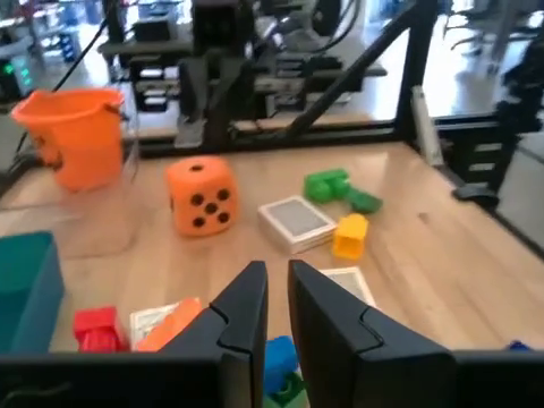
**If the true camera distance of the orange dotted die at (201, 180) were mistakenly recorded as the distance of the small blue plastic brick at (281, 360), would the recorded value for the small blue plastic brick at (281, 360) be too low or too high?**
too high

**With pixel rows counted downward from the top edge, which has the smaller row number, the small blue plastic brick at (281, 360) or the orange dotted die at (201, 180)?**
the orange dotted die

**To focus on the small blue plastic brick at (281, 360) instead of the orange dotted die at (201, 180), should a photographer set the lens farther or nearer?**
nearer

